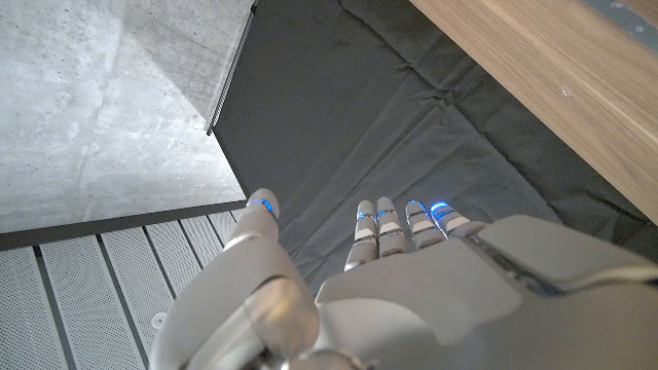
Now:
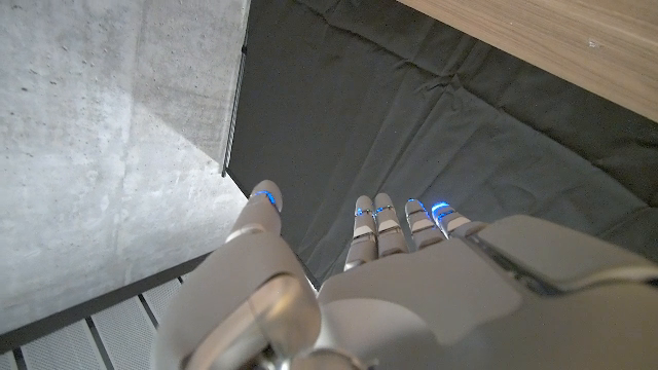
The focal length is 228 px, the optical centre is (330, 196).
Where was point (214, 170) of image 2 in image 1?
[199, 125]
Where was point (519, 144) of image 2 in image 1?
[491, 171]
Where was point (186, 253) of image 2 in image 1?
[156, 204]
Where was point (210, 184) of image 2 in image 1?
[192, 139]
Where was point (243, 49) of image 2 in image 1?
[252, 8]
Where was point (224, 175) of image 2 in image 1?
[209, 133]
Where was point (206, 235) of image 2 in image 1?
[179, 191]
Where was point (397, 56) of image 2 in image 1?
[401, 58]
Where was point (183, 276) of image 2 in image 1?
[148, 227]
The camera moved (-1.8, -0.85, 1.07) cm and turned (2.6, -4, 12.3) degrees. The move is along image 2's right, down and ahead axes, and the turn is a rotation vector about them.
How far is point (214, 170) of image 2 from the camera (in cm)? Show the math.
In image 1: (199, 125)
Lens distortion: small
Corrected for the turn = (199, 125) rotated by (-2.6, 4, -12.3) degrees = (210, 165)
Shift in y = 165 - 170 = -5 px, too small to triangulate
Estimated depth ≈ 121.5 cm
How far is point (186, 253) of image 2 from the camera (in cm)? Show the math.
In image 1: (156, 204)
Lens distortion: small
Corrected for the turn = (156, 204) rotated by (-2.6, 4, -12.3) degrees = (185, 247)
Shift in y = 247 - 253 = -6 px, too small to triangulate
Estimated depth ≈ 144.7 cm
